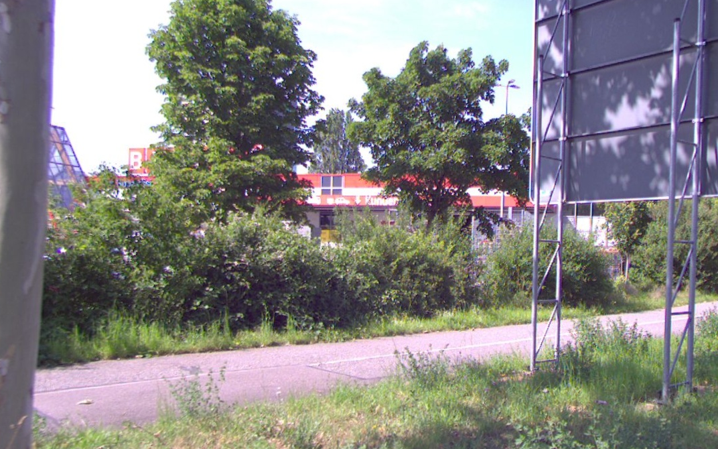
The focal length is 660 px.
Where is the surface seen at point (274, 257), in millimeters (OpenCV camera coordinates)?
(-1439, 556, 11546)

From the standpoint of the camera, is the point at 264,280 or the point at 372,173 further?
the point at 372,173

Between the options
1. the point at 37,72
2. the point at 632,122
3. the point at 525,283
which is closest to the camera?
the point at 37,72

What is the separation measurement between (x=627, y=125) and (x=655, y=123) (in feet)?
1.19

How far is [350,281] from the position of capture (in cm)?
1348

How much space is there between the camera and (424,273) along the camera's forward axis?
14879 mm

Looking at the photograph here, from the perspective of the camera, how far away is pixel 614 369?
24.6 ft

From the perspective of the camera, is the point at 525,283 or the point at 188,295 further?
the point at 525,283

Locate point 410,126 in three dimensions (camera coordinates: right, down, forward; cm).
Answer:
(170, -301, 2153)

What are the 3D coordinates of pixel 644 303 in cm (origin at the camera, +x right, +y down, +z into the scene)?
(906, 242, 2061)

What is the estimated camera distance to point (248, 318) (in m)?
11.9

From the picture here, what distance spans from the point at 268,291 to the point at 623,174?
641cm

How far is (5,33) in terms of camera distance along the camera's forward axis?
2.93m

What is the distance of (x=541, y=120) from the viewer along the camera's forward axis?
347 inches

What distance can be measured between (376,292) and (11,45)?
36.8 feet

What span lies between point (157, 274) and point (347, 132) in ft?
44.4

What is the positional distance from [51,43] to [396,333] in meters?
10.1

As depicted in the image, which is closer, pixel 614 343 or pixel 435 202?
pixel 614 343

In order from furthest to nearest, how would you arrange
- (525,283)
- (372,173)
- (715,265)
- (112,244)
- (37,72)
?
(715,265) > (372,173) > (525,283) > (112,244) > (37,72)

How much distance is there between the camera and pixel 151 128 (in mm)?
19621

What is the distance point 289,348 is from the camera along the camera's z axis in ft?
33.9

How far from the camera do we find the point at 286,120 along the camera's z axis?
2151 centimetres

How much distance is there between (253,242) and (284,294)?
139 cm
